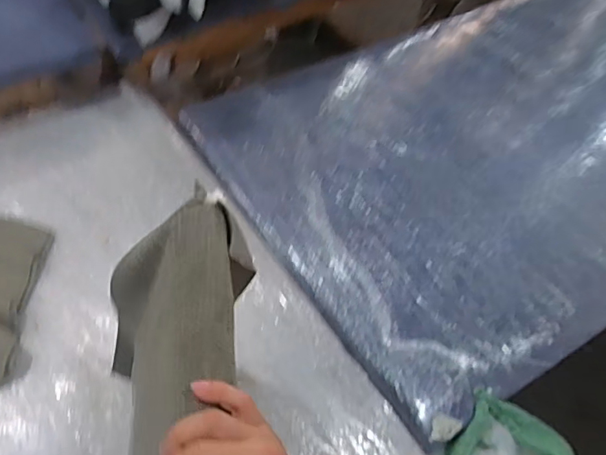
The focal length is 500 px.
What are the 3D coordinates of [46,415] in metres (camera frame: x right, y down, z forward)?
(-0.420, 0.308, 0.747)

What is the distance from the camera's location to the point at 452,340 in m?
0.95

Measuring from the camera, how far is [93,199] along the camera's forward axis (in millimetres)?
1002

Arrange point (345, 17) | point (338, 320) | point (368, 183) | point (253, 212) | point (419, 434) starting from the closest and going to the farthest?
point (419, 434)
point (338, 320)
point (253, 212)
point (368, 183)
point (345, 17)

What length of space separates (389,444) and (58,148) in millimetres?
912

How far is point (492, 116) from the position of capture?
4.694 feet

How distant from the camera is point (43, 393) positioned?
2.509 feet

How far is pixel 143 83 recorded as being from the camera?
1.26 meters

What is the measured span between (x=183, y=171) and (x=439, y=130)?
63.5cm

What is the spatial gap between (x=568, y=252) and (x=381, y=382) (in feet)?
1.67

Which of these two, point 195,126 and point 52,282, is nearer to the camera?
point 52,282

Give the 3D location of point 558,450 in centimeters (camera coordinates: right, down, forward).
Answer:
(39.9, 36.0, 86.2)

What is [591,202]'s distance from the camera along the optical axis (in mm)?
1222

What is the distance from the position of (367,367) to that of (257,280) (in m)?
0.25

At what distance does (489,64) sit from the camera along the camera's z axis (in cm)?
147.3

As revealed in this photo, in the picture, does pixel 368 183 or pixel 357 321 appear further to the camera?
pixel 368 183

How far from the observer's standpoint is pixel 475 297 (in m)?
1.00

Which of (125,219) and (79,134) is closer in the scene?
(125,219)

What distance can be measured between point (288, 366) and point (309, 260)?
0.22m

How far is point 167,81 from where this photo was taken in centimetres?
131.6

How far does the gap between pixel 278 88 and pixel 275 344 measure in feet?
2.23

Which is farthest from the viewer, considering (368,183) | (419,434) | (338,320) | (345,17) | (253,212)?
(345,17)

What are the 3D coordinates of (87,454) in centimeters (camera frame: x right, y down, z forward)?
(-34.0, 35.8, 72.6)
